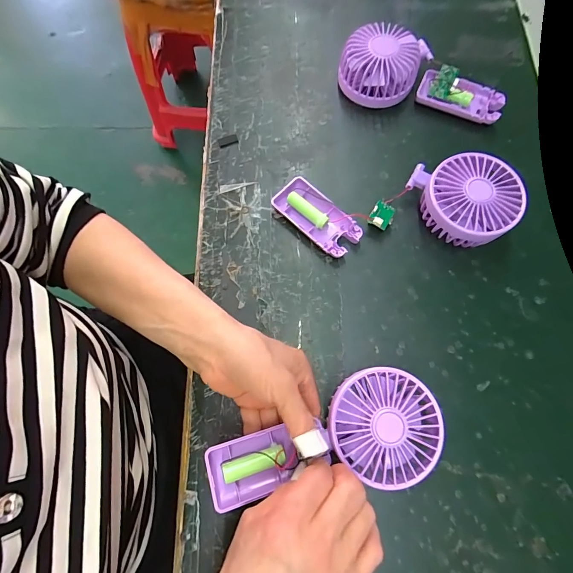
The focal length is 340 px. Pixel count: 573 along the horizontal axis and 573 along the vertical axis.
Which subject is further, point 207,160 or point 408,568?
point 207,160

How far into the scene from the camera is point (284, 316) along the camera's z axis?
32.5cm

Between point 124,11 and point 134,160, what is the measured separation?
1.618 ft

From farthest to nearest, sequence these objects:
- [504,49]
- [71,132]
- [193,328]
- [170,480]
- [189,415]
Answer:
1. [71,132]
2. [504,49]
3. [170,480]
4. [189,415]
5. [193,328]

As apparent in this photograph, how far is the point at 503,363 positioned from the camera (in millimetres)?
312

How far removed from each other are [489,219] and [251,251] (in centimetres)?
22.9

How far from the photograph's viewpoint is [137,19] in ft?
2.707

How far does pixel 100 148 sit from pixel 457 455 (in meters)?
1.479

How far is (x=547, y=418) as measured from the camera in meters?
0.298

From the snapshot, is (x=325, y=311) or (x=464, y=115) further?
(x=464, y=115)

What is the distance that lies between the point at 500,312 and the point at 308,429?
22.4cm

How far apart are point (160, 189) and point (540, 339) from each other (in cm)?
121.0

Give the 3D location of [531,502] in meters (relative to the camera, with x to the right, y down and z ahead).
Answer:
(0.206, 0.181, 0.281)

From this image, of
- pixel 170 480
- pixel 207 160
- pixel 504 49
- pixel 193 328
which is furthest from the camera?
pixel 504 49

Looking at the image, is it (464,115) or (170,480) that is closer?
(170,480)

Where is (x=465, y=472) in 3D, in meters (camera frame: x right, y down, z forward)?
(0.153, 0.159, 0.286)

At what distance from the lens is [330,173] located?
369 mm

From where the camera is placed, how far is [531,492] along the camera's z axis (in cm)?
28.3

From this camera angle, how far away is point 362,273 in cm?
33.5

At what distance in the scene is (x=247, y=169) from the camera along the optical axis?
14.70 inches

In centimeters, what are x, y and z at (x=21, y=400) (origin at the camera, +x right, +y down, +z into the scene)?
(-14.3, 6.2, 18.1)

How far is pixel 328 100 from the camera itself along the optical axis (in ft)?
1.320

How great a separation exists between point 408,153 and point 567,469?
0.337 m
